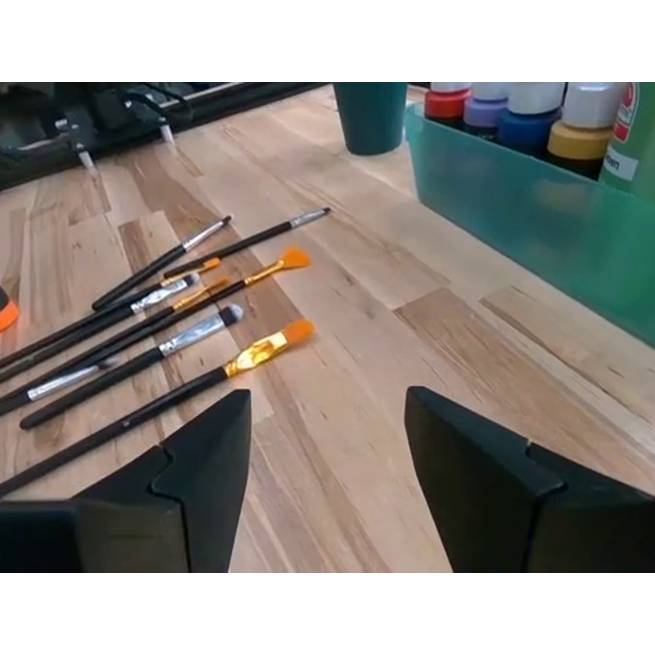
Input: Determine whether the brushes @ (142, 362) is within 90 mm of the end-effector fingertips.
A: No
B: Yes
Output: A: No
